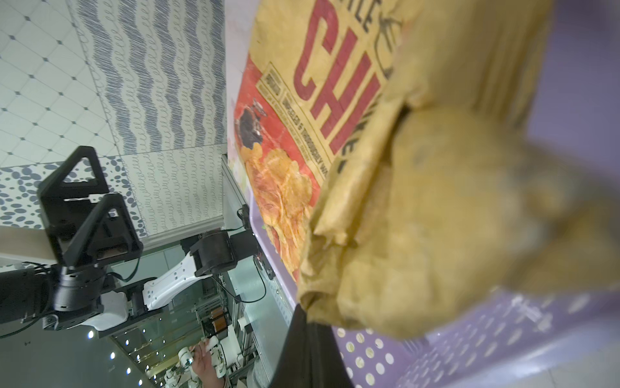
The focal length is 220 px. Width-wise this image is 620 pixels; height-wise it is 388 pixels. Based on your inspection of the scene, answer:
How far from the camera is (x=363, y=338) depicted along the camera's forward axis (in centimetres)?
23.1

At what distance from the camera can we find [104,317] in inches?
17.50

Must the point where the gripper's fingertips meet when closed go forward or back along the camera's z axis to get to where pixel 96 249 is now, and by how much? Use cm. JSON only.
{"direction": "forward", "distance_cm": 14.9}

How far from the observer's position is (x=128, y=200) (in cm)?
64.1

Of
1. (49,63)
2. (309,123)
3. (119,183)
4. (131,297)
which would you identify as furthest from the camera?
(119,183)

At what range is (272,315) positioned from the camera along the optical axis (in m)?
0.592

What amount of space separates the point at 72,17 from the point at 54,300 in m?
0.443

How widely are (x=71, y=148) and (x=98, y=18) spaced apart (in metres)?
0.277

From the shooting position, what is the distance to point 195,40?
1.637 feet

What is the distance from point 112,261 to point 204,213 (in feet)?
1.954

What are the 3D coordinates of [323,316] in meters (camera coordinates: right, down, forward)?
(0.006, 0.041, 0.077)

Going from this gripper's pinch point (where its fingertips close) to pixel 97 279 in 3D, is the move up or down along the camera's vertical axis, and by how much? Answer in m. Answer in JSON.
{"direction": "down", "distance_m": 0.069}

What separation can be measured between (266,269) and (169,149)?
0.416m

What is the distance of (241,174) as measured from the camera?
59.0cm

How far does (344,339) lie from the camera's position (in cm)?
22.8

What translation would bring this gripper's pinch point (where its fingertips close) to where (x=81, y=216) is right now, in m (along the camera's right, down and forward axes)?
(-0.288, -0.019, 0.181)

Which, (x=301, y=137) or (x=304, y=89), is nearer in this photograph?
(x=304, y=89)

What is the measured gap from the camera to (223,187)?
783 mm

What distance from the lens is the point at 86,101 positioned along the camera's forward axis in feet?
1.514

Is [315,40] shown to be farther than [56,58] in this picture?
No

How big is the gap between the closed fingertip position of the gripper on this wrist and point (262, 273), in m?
0.537

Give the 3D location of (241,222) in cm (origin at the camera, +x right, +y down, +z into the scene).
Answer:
(-20.7, 9.6, 68.3)

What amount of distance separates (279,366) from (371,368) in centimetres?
20.6

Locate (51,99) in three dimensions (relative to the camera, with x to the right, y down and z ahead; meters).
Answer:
(-0.511, -0.168, 0.433)

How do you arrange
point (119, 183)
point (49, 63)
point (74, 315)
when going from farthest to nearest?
point (119, 183), point (49, 63), point (74, 315)

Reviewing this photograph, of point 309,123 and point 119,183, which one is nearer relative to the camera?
point 309,123

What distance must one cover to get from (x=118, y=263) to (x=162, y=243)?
58.7 centimetres
